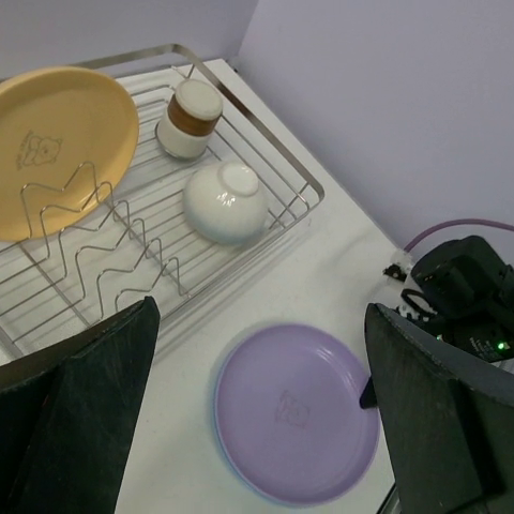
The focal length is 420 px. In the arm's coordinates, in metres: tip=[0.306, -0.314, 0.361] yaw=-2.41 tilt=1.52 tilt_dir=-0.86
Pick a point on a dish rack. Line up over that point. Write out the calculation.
Dish rack: at (34, 291)
Spot straight below the gripper: (120, 465)
Error right in the image ≈ -0.127 m
Error up in the image ≈ 0.156 m
Image right, in the arm's axes = (cos(yaw), sin(yaw)) = (cos(-2.41), sin(-2.41)) = (-0.744, -0.668)
Image up, in the arm's axes = (-sin(yaw), cos(yaw)) = (0.668, -0.744)
Move = error right * image right + error up * image up = -0.127 * (-0.744, -0.668) + 0.156 * (0.668, -0.744) = (0.199, -0.031) m
New position = tip + move = (0.306, -0.314) + (0.199, -0.031) = (0.505, -0.345) m
Distance to move = sqrt(0.199^2 + (-0.031)^2) = 0.201 m
Lined up before moving (within 0.02 m)? 0.201 >= 0.02, so no
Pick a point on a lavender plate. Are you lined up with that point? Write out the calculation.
Lavender plate: at (296, 434)
Spot straight below the gripper: (120, 465)
Error right in the image ≈ 0.191 m
Error up in the image ≈ 0.052 m
Image right, in the arm's axes = (cos(yaw), sin(yaw)) = (cos(-2.41), sin(-2.41)) = (-0.744, -0.668)
Image up, in the arm's axes = (-sin(yaw), cos(yaw)) = (0.668, -0.744)
Move = error right * image right + error up * image up = 0.191 * (-0.744, -0.668) + 0.052 * (0.668, -0.744) = (-0.107, -0.166) m
New position = tip + move = (0.306, -0.314) + (-0.107, -0.166) = (0.199, -0.480) m
Distance to move = sqrt((-0.107)^2 + (-0.166)^2) = 0.197 m
Lined up (within 0.02 m)? 0.197 >= 0.02, so no
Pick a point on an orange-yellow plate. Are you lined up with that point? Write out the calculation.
Orange-yellow plate: at (48, 120)
Spot straight below the gripper: (120, 465)
Error right in the image ≈ -0.148 m
Error up in the image ≈ 0.258 m
Image right, in the arm's axes = (cos(yaw), sin(yaw)) = (cos(-2.41), sin(-2.41)) = (-0.744, -0.668)
Image up, in the arm's axes = (-sin(yaw), cos(yaw)) = (0.668, -0.744)
Move = error right * image right + error up * image up = -0.148 * (-0.744, -0.668) + 0.258 * (0.668, -0.744) = (0.282, -0.093) m
New position = tip + move = (0.306, -0.314) + (0.282, -0.093) = (0.588, -0.407) m
Distance to move = sqrt(0.282^2 + (-0.093)^2) = 0.297 m
Lined up (within 0.02 m)? 0.297 >= 0.02, so no
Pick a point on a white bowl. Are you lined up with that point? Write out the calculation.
White bowl: at (225, 197)
Spot straight below the gripper: (120, 465)
Error right in the image ≈ 0.046 m
Error up in the image ≈ 0.298 m
Image right, in the arm's axes = (cos(yaw), sin(yaw)) = (cos(-2.41), sin(-2.41)) = (-0.744, -0.668)
Image up, in the arm's axes = (-sin(yaw), cos(yaw)) = (0.668, -0.744)
Move = error right * image right + error up * image up = 0.046 * (-0.744, -0.668) + 0.298 * (0.668, -0.744) = (0.165, -0.252) m
New position = tip + move = (0.306, -0.314) + (0.165, -0.252) = (0.471, -0.566) m
Distance to move = sqrt(0.165^2 + (-0.252)^2) = 0.301 m
Lined up (within 0.02 m)? 0.301 >= 0.02, so no
